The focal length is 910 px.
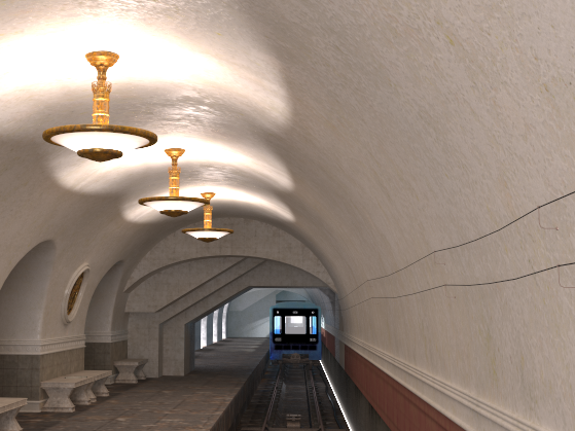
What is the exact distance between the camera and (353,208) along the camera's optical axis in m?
9.89

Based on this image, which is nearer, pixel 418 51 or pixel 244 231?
pixel 418 51

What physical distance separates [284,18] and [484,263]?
1870mm

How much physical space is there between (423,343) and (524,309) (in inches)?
154

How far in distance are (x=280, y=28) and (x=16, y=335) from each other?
11.3m

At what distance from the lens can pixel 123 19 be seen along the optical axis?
22.8 feet

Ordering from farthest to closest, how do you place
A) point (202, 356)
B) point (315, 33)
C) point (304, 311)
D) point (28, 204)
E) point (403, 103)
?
point (304, 311) > point (202, 356) > point (28, 204) > point (315, 33) > point (403, 103)

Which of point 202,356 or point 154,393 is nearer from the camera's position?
point 154,393

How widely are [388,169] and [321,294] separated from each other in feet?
92.7

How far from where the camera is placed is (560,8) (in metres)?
2.67

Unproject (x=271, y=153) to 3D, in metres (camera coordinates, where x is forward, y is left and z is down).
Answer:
(11.18, 0.21, -0.76)

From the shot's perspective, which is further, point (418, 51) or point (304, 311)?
point (304, 311)

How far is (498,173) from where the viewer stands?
4.10m

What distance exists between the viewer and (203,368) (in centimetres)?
2734

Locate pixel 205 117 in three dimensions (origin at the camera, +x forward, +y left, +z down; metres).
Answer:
(10.37, 0.94, -1.12)

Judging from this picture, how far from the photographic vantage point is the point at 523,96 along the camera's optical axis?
333cm

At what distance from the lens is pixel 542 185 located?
3.57 meters

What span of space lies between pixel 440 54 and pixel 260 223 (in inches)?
725

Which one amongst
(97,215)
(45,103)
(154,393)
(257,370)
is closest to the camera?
(45,103)

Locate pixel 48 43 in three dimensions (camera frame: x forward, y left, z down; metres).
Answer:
(7.51, 2.00, -1.44)

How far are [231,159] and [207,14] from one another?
6.85 m

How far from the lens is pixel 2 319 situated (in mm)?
15568

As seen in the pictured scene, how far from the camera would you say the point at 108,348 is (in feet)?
70.4
